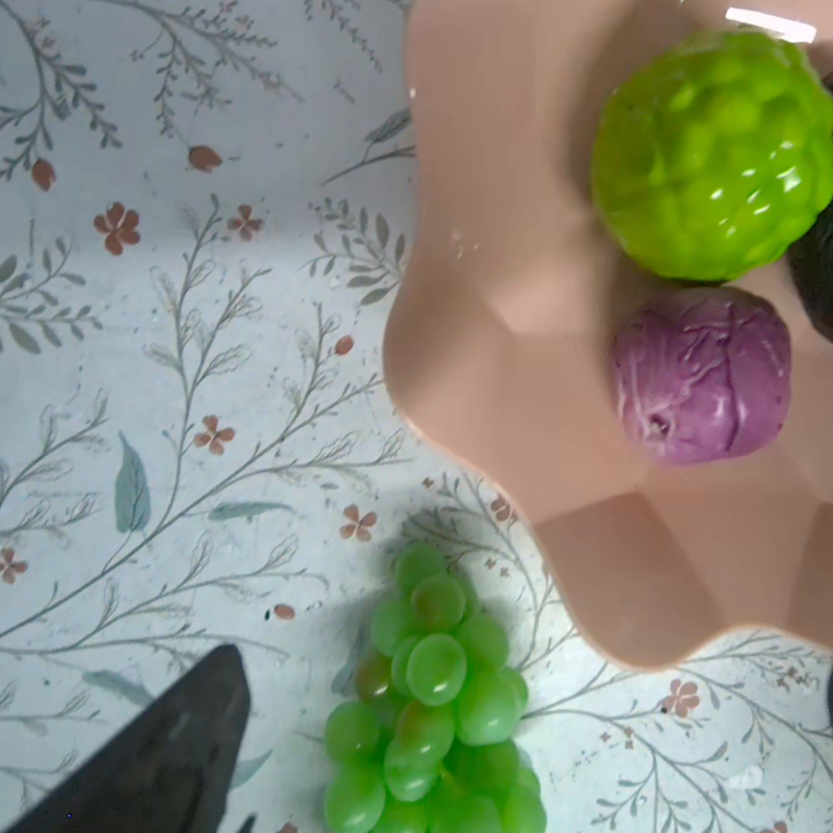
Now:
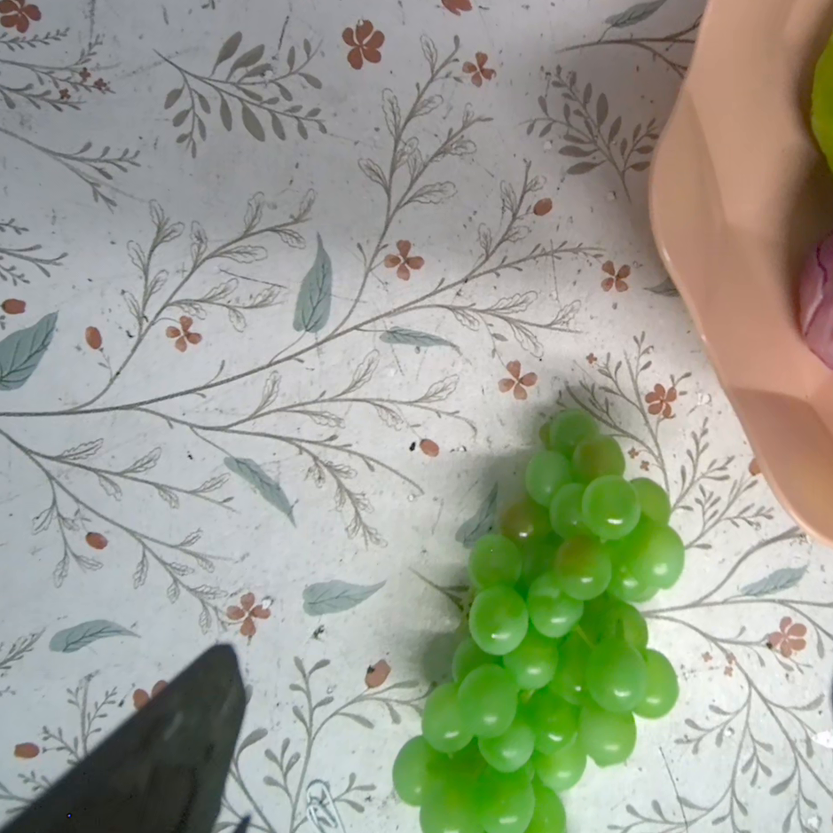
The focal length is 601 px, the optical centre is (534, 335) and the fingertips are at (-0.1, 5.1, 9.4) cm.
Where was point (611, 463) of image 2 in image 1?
[447, 605]
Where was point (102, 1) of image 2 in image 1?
out of view
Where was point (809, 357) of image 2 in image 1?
[632, 447]
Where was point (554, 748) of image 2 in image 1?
out of view
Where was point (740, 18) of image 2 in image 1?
[461, 143]
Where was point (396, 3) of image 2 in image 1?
[142, 177]
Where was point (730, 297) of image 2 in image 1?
[528, 420]
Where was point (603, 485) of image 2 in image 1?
[426, 648]
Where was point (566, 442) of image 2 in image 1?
[408, 582]
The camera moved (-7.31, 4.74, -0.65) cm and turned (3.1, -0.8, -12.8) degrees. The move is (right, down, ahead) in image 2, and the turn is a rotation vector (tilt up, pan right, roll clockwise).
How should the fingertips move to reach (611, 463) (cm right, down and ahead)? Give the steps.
In image 1: (447, 605)
Lens distortion: small
With the camera's turn undone = (447, 605) rotated by (-3.1, 0.8, 12.8) degrees = (391, 618)
Disparity in x = 391 - 611 = -220 px
Pixels from centre = 391 - 534 = -143 px
Depth = (focal length × move right - pixels from centre × move ahead) / disparity = (601 × (-7.31) - (-143) × (-0.65)) / (-220) = (-4393.31 - 92.95) / (-220) = -4486.26 / (-220) = 20.4 cm
Right of the camera ≈ 2.6 cm
Down from the camera ≈ 4.1 cm
Offset = (right, down, depth) - fingertips = (2.6, 4.1, 20.4) - (-0.1, 5.1, 9.4) = (2.7, -1.0, 11.0) cm
Between the fingers? no
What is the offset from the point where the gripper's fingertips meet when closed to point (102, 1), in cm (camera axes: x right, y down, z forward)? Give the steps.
In image 1: out of view, so can't triangulate
Depth ≈ 22.6 cm
Right of the camera ≈ -16.3 cm
Down from the camera ≈ -11.8 cm
Offset = (right, down, depth) - fingertips = (-16.3, -11.8, 22.6) - (-0.1, 5.1, 9.4) = (-16.2, -16.9, 13.2) cm
Between the fingers? no
